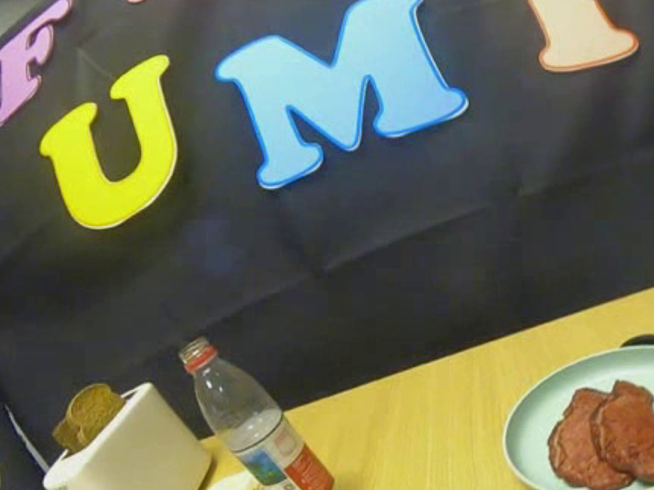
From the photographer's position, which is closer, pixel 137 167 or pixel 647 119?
pixel 647 119

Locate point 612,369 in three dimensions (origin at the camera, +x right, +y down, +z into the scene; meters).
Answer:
(0.263, 0.127, 0.383)

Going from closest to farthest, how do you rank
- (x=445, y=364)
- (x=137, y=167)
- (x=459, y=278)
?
(x=445, y=364), (x=459, y=278), (x=137, y=167)

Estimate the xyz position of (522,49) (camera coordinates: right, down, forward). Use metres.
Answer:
(0.255, -0.356, 0.659)

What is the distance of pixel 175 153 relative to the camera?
33.19 inches

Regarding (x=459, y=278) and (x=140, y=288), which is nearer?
(x=459, y=278)

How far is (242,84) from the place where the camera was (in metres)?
0.795

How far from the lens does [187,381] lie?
36.54 inches

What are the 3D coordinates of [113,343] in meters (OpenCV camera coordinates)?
(-0.469, 0.188, 0.948)

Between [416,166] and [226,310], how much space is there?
0.425m

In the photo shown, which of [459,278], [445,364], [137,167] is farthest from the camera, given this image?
[137,167]

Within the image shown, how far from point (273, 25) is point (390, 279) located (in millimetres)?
548

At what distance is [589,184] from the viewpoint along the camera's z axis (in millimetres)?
657

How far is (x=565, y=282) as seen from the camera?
2.268ft

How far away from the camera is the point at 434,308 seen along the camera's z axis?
2.491 feet

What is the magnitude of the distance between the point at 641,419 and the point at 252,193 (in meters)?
0.685

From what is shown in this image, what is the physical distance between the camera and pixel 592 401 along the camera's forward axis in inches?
13.95

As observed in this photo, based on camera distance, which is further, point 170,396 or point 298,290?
point 170,396

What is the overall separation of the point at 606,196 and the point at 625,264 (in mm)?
130

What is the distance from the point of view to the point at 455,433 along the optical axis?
44.0cm

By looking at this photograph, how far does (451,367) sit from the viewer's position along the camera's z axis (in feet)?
1.932

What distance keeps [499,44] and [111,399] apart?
78.1cm

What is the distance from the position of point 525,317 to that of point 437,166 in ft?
1.007
